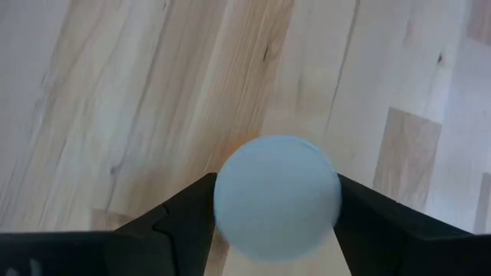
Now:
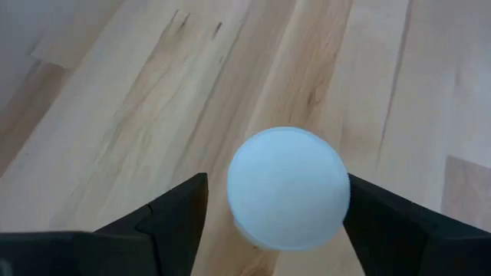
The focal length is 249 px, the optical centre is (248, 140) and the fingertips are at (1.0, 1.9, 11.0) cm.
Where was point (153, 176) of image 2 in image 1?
[104, 148]
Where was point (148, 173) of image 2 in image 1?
[98, 145]
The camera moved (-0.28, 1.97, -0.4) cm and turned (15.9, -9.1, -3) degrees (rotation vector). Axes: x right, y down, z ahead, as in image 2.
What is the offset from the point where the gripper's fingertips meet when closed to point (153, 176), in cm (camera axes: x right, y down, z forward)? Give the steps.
Match in image 1: (104, 148)
Lens distortion: small
Corrected for the turn = (104, 148) rotated by (-15.9, 9.1, 3) degrees = (146, 210)
Parallax in y = 210 − 176 = 34 px
Pixels from centre = 210 − 140 = 70 px
Depth = (focal length × move down − pixels from centre × move ahead) ÷ parallax = (249 × 1.97 − 70 × (-0.4)) ÷ 34 = (490.53 − (-28)) ÷ 34 = 518.53 ÷ 34 = 15.3 cm
Right of the camera = (x − centre x) × depth ÷ focal length = (153 − 248) × 15.3 ÷ 249 = -5.8 cm
Down from the camera = (y − centre y) × depth ÷ focal length = (176 − 140) × 15.3 ÷ 249 = 2.2 cm
From the fingertips = (right, down, depth) − fingertips = (-5.8, 2.2, 15.3) − (1.0, 1.9, 11.0) = (-6.8, 0.3, 4.3) cm
Between the fingers? no
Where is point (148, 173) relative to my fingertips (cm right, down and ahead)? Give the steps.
Match in image 1: (98, 145)
Lens distortion: small
Corrected for the turn = (98, 145) rotated by (-15.9, 9.1, 3) degrees = (141, 206)
Parallax in y = 206 − 173 = 33 px
Pixels from centre = 206 − 140 = 66 px
Depth = (focal length × move down − pixels from centre × move ahead) ÷ parallax = (249 × 1.97 − 66 × (-0.4)) ÷ 33 = (490.53 − (-26.4)) ÷ 33 = 516.93 ÷ 33 = 15.7 cm
Right of the camera = (x − centre x) × depth ÷ focal length = (148 − 248) × 15.7 ÷ 249 = -6.3 cm
Down from the camera = (y − centre y) × depth ÷ focal length = (173 − 140) × 15.7 ÷ 249 = 2.1 cm
From the fingertips = (right, down, depth) − fingertips = (-6.3, 2.1, 15.7) − (1.0, 1.9, 11.0) = (-7.3, 0.2, 4.7) cm
Between the fingers? no
